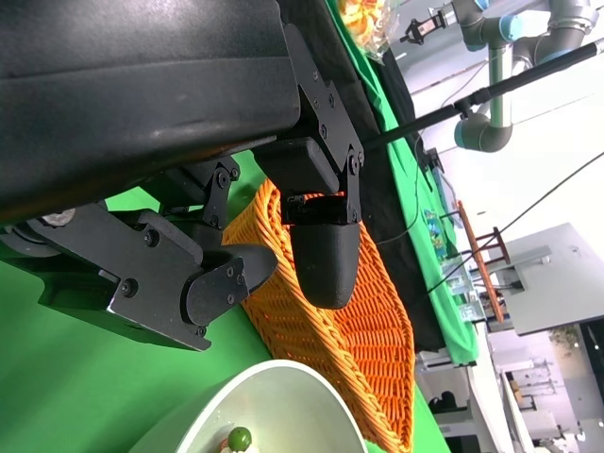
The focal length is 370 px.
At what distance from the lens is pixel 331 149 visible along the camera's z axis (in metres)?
0.13

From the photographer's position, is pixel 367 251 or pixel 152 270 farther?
pixel 367 251

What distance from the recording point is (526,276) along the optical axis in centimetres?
140.7

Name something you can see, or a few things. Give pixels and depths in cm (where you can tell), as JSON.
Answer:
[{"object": "orange wicker basket", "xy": [349, 341]}, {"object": "small green ball", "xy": [238, 439], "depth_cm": 24.4}]

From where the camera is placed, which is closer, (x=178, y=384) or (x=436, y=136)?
(x=178, y=384)

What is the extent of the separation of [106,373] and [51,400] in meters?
0.03

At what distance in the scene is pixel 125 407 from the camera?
21.4cm

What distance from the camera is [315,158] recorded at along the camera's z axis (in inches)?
4.84

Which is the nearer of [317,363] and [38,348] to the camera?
[38,348]

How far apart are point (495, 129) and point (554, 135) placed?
2.146 feet

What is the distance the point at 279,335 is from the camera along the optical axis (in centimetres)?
32.2

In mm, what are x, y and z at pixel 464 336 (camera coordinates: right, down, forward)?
(406, 284, 959)

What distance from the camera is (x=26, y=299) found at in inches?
7.44

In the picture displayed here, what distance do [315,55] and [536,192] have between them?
154.9cm

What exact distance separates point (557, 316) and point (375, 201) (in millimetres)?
836

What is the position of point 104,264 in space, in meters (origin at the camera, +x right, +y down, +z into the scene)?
(-0.041, 0.007, 0.074)

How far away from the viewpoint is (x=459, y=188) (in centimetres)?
189.0

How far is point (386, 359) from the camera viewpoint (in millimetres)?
441
